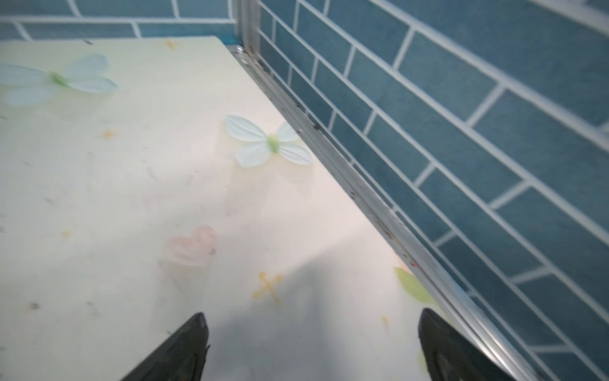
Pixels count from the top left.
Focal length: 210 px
For this image, is pixel x=169, y=340 less than 30mm away from the camera? Format: JSON
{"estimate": false}
Need the closer of pixel x=73, y=341 and pixel x=101, y=244 to the camera. Format: JSON
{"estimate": "pixel x=73, y=341"}
Say the depth of pixel x=555, y=154. Report lengths in mm. Format: JSON
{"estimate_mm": 166}
Tell me the distance between the camera and pixel x=515, y=208. Report lengths in mm. Format: JSON
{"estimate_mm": 197}
Would pixel x=79, y=44 be more than 200mm from the camera in this shot? Format: JSON
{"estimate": true}
What distance separates pixel x=124, y=59 from pixel x=515, y=208 in mm? Format: JSON
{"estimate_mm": 489}
